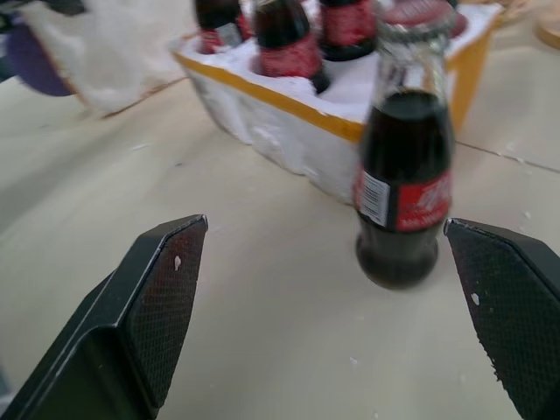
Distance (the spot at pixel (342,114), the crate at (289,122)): 5.8 centimeters
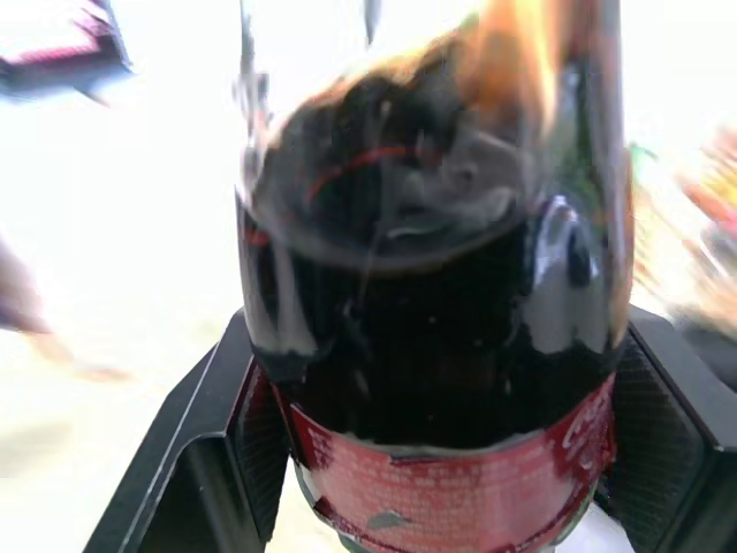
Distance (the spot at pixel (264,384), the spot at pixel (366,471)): 1.9 centimeters
